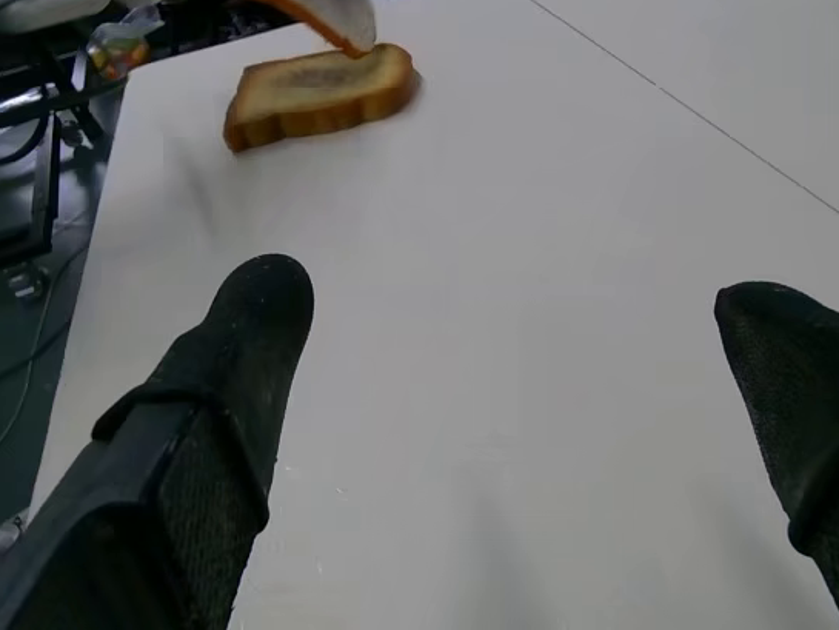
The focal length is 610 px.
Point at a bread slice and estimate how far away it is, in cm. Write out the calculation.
Pixel: (327, 91)
Opposite edges: (228, 111), (414, 72)
Span in the image = sqrt((414 - 228)^2 + (111 - 72)^2) = 190 px
True span ≈ 13.8 cm
Depth = focal length * true span / span in the image = 610 * 13.8 / 190 = 44.3 cm
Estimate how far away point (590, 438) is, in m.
0.229
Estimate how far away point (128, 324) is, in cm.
32.0
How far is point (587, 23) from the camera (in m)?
0.509
